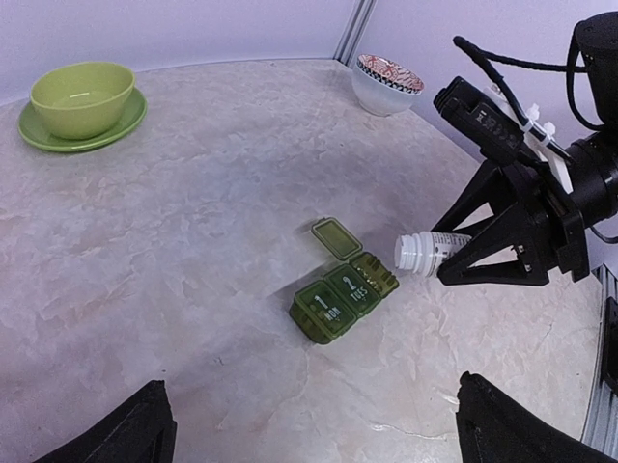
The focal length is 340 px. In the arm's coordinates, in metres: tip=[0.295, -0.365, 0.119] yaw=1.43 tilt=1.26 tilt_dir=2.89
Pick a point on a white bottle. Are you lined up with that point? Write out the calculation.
White bottle: at (421, 253)
Where the gripper would land if it went straight down: (253, 448)
Error right in the picture ≈ 0.095 m
Error up in the picture ≈ 0.119 m
Picture right, in the arm's axes = (cos(yaw), sin(yaw)) = (cos(1.43), sin(1.43)) = (0.140, 0.990)
Picture up, in the arm's axes = (-sin(yaw), cos(yaw)) = (-0.990, 0.140)
Move = error right · picture right + error up · picture up = 0.095 · (0.140, 0.990) + 0.119 · (-0.990, 0.140) = (-0.105, 0.111) m
New position = tip + move = (0.295, -0.365) + (-0.105, 0.111) = (0.190, -0.254) m
Length of the move = √((-0.105)² + 0.111²) = 0.153 m
Lined up (within 0.02 m)? 0.153 ≥ 0.02, so no
